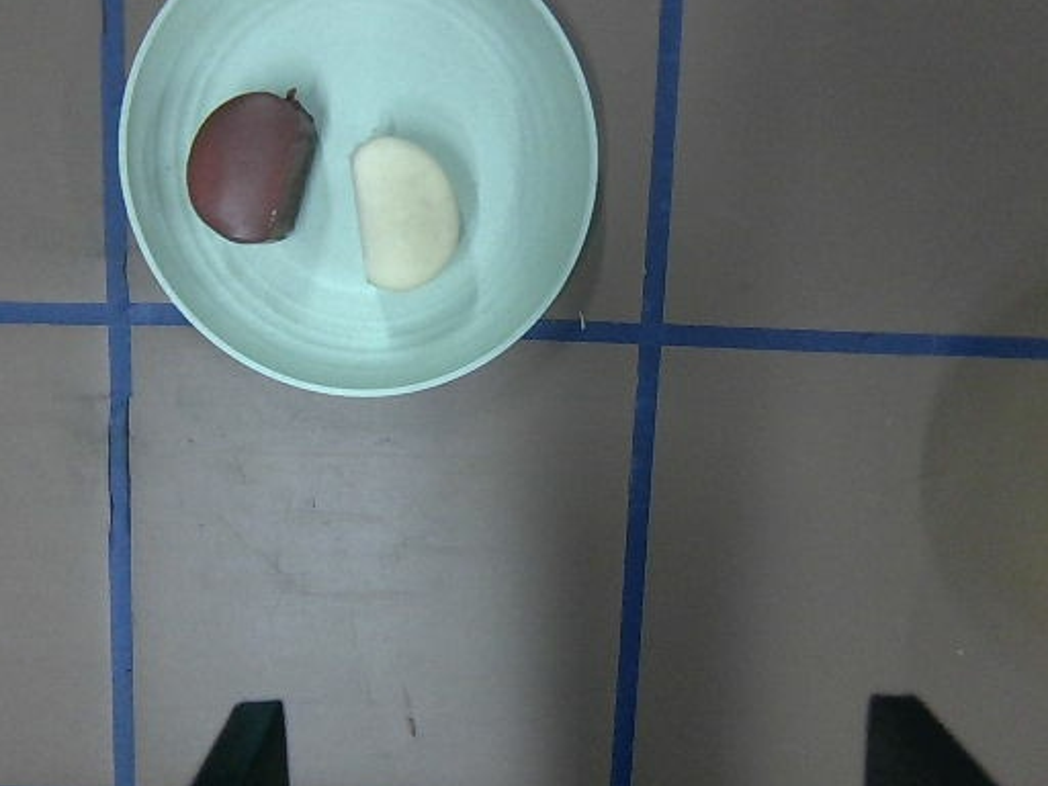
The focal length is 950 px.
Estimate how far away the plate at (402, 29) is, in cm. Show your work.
Real span ≈ 20.0 cm
Opposite edges: (119, 152), (596, 152)
Span in the image = 596 − 119 = 477 px
Depth = focal length × real span ÷ span in the image = 950 × 20.0 ÷ 477 = 39.8 cm
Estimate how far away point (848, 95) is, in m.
0.420
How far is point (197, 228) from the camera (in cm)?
41.7
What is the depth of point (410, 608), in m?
0.452
